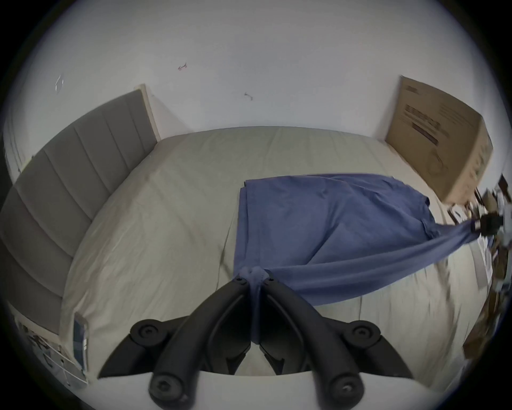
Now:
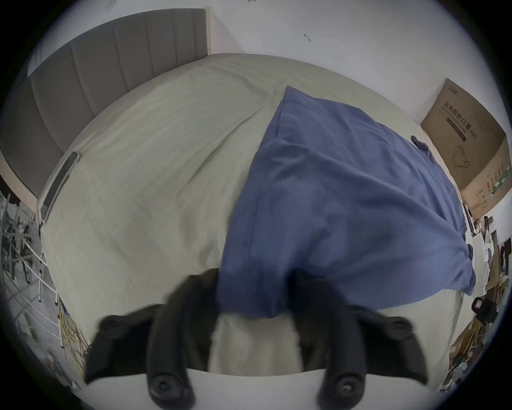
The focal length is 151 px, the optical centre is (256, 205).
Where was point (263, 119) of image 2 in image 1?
hidden
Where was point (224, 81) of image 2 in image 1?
[170, 230]
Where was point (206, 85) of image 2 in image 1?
[155, 244]
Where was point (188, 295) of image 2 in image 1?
on the gripper
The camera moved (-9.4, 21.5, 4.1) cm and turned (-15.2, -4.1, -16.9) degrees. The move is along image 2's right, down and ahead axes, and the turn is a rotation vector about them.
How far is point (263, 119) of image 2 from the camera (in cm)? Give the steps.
Match in image 1: hidden, so can't triangulate
Estimated depth ≈ 19.5 cm
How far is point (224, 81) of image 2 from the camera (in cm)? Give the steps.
Match in image 1: (170, 230)
Lens distortion: too large to triangulate
Estimated depth ≈ 27.7 cm
